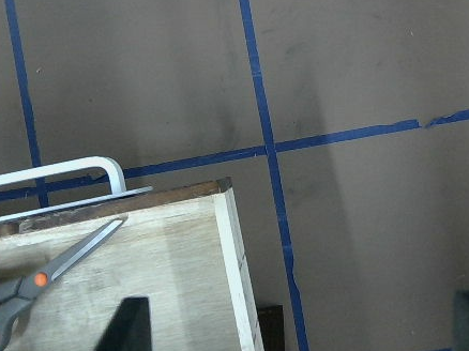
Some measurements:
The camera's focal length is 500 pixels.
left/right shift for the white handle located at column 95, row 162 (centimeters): 13.4 left
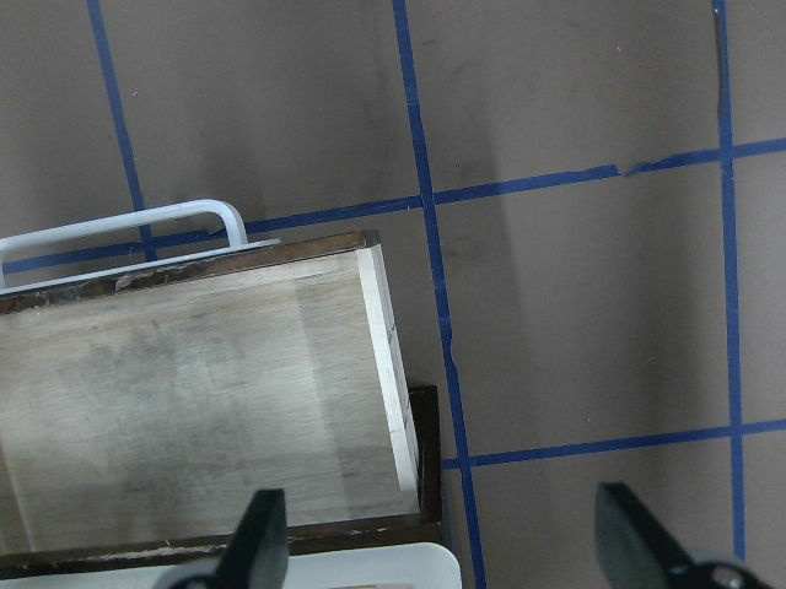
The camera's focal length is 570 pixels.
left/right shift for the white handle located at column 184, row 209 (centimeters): 13.4 left
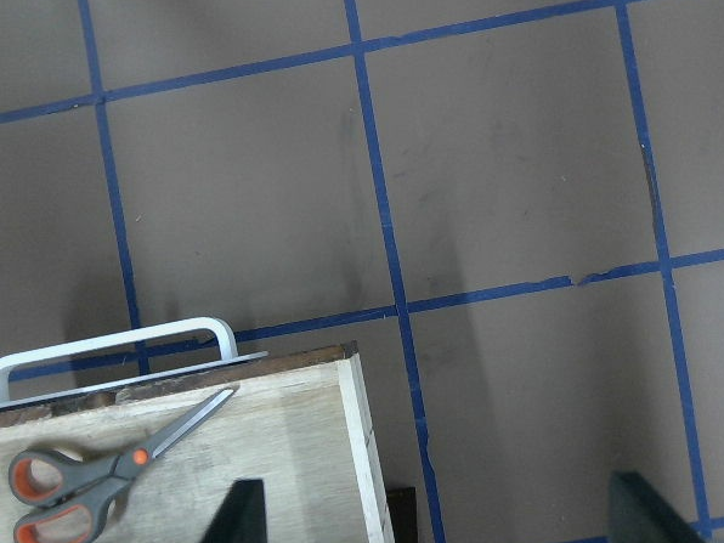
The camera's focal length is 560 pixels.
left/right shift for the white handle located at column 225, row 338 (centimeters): 12.2 left
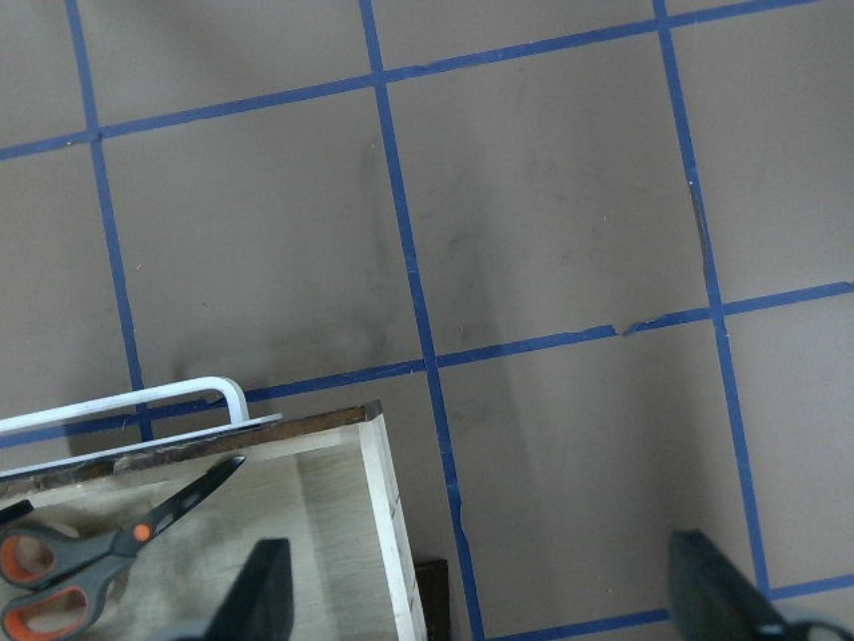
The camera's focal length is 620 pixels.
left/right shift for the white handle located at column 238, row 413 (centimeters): 12.7 left
